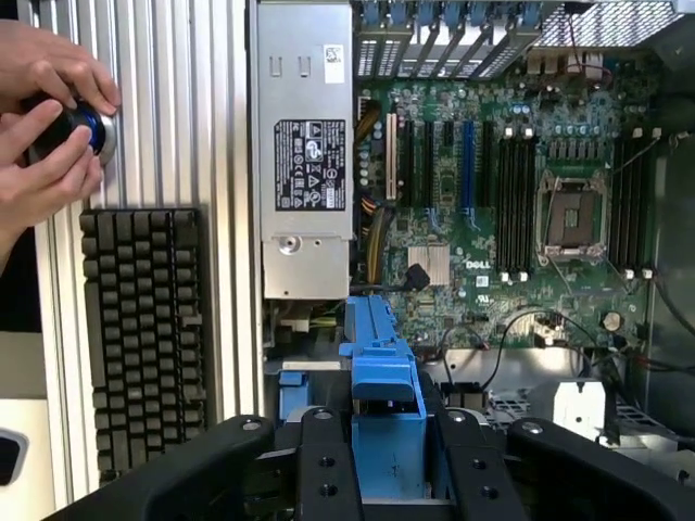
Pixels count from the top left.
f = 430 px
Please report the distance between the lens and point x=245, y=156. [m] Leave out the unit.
0.47

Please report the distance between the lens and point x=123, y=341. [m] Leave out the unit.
0.46

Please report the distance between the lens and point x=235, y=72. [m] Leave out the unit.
0.46

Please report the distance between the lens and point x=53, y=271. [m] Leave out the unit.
0.48

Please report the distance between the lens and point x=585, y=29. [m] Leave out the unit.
0.36

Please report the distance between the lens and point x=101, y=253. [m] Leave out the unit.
0.45

